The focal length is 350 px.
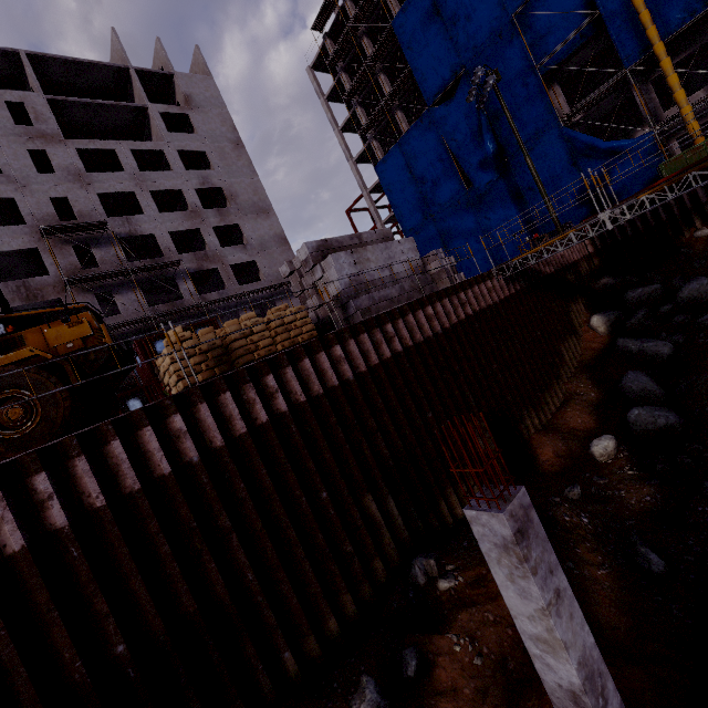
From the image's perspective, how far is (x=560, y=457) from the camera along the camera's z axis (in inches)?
460

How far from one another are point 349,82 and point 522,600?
47.0m

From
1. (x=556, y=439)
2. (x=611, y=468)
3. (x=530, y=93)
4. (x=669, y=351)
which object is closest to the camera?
(x=611, y=468)

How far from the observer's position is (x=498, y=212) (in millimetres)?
29844

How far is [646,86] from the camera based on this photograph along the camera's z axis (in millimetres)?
22594

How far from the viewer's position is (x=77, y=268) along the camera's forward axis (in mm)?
26719

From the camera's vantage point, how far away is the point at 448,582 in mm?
7109

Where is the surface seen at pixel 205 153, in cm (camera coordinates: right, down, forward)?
(-1532, -2067, 3644)

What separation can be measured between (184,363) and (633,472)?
39.3 ft

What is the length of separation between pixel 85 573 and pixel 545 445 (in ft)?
41.5

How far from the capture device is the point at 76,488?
561cm

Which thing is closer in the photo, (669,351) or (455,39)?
(669,351)

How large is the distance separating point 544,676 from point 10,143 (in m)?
40.6

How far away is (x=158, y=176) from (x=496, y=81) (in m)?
28.3

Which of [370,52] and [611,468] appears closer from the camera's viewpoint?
[611,468]

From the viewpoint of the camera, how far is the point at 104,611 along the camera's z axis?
17.5 ft

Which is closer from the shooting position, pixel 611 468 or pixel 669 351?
pixel 611 468

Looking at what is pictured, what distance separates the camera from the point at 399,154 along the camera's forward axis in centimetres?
3459

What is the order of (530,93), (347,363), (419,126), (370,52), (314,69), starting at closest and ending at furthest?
1. (347,363)
2. (530,93)
3. (419,126)
4. (370,52)
5. (314,69)

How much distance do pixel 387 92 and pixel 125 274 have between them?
30.0 m

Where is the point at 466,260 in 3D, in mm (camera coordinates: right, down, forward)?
(10576, -8805, 33344)

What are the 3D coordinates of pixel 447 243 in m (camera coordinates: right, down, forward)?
(9.02, -10.62, 34.16)

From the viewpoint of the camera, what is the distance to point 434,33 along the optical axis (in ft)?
94.3
